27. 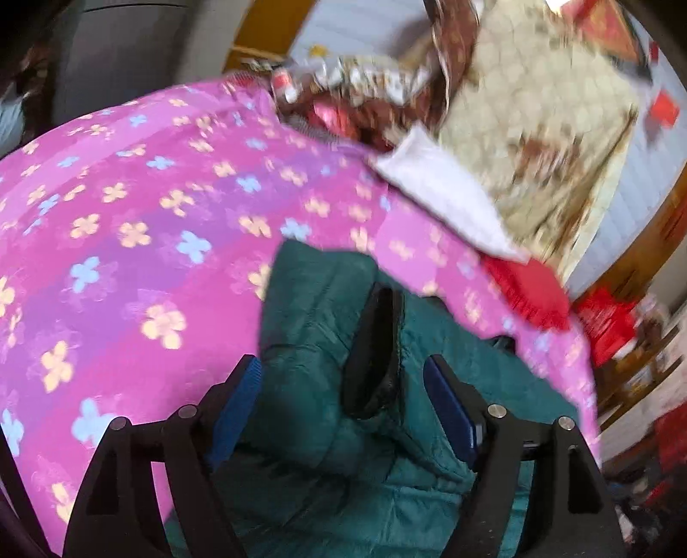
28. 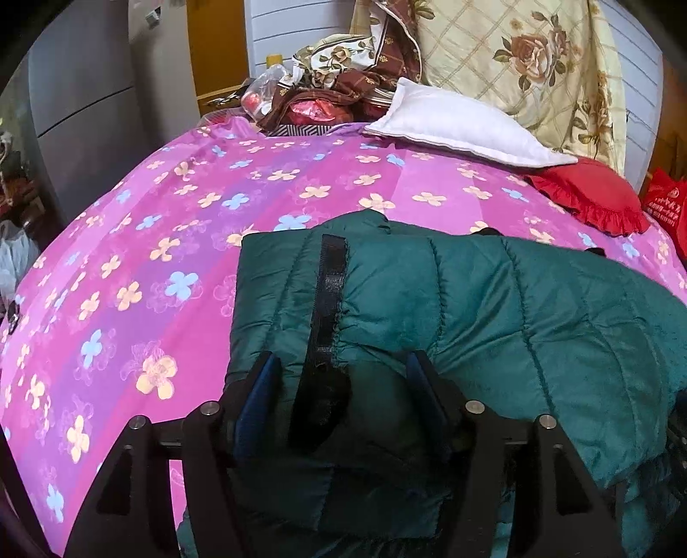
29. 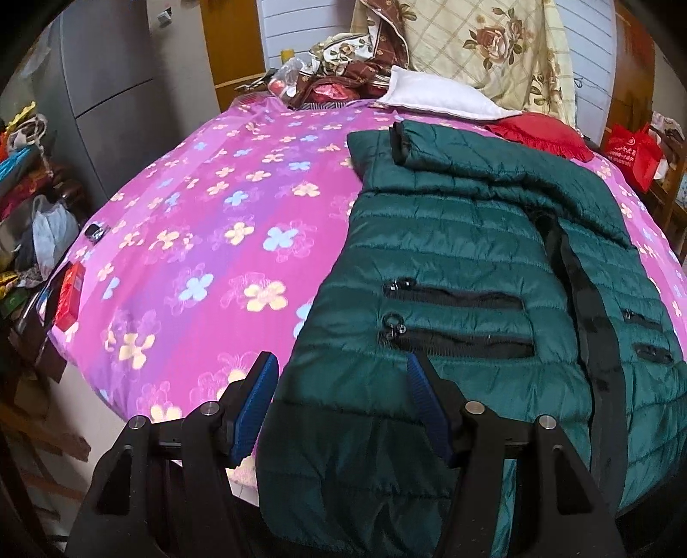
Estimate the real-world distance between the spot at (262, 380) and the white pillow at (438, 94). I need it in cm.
82.7 cm
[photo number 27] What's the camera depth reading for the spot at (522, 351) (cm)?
40.3 cm
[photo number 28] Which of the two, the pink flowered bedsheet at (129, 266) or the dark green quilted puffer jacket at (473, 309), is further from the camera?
the pink flowered bedsheet
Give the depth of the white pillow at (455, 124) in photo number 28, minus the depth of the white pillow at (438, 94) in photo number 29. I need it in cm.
-17.8 cm
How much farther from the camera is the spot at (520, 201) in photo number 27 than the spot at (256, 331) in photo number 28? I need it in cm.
62.5 cm
